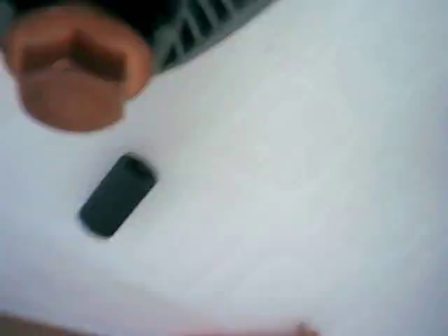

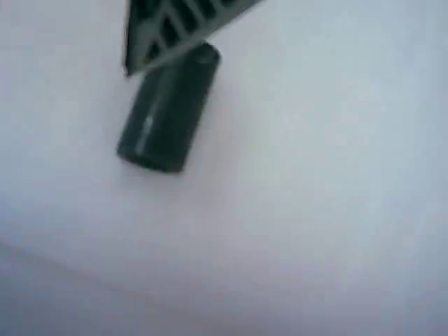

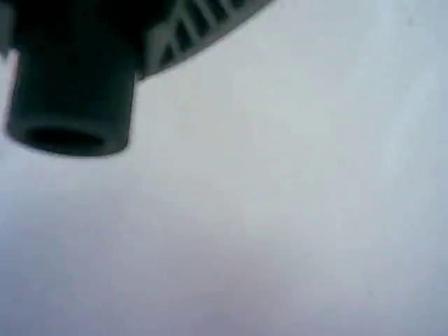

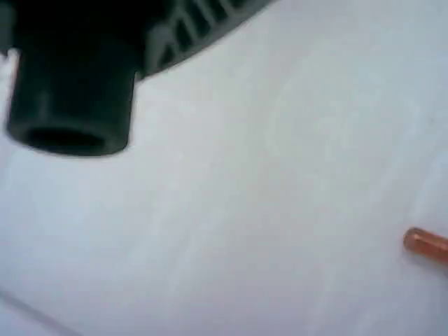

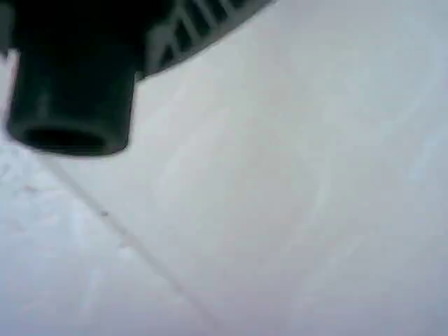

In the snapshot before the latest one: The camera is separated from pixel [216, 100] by 26.4 cm.
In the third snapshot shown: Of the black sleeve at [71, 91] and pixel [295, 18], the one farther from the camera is pixel [295, 18].
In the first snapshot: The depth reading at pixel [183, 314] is 24.0 cm.
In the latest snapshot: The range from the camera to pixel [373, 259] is 27.1 cm.
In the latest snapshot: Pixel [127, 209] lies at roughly 27.3 cm from the camera.
